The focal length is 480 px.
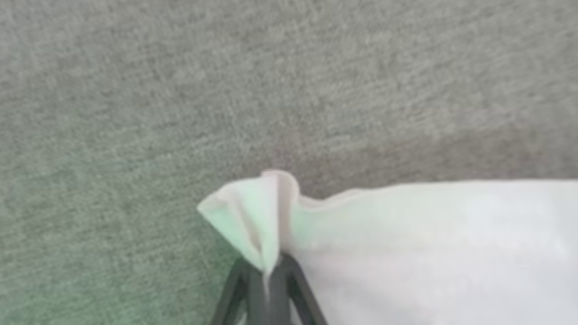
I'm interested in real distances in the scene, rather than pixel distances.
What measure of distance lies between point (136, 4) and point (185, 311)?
70 millimetres

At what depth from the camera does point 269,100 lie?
0.108 m

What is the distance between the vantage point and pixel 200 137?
0.347 ft

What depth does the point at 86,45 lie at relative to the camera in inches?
4.14

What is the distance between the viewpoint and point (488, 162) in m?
0.112

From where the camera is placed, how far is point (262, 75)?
108 mm

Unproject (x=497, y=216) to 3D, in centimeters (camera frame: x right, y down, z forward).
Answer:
(4.4, 1.1, 10.1)

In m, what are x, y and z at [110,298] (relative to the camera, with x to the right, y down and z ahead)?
(-0.041, 0.031, 0.103)

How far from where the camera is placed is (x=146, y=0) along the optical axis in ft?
0.352

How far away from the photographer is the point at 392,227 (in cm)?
9.9

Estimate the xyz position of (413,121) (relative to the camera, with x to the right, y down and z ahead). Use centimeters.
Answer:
(2.8, -0.9, 11.1)

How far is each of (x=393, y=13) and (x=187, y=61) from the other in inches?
1.92

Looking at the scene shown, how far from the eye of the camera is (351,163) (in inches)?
4.26

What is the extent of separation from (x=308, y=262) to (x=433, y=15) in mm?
65

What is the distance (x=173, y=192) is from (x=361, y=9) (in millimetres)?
60

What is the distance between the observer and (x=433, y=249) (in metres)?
0.100

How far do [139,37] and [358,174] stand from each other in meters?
0.058

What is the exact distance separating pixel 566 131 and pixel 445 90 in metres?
0.032
